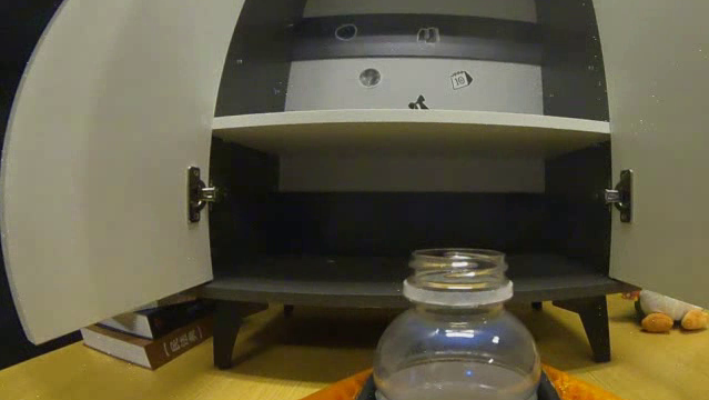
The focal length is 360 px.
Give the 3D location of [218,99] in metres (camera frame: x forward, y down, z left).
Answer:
(0.382, -0.130, 0.167)

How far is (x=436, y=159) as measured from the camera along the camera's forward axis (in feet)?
1.902

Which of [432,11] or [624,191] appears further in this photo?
[432,11]

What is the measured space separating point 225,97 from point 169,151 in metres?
0.148

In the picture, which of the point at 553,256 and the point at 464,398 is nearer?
the point at 464,398

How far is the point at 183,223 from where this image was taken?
0.319 metres

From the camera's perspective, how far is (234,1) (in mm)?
352

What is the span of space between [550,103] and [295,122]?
1.460 feet

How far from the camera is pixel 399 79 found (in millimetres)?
616

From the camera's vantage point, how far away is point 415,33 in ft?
1.987

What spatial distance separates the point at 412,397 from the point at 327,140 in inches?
15.53

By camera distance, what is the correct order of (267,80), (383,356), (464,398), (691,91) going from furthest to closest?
(267,80), (691,91), (383,356), (464,398)

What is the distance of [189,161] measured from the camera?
0.323 m

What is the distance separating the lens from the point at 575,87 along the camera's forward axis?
1.379ft

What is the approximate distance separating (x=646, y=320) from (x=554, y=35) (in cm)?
58.7

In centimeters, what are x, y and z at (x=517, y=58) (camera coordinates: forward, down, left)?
(57.7, -31.6, -29.0)

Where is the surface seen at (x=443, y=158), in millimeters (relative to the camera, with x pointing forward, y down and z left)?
(578, -80, -146)

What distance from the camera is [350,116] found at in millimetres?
346

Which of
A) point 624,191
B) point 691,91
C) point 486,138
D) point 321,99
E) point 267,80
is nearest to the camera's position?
point 691,91

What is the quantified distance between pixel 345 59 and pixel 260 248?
1.341 ft

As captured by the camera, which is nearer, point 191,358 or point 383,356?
point 383,356

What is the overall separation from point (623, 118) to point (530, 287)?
0.233 metres

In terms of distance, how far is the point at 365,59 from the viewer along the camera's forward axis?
2.047 ft
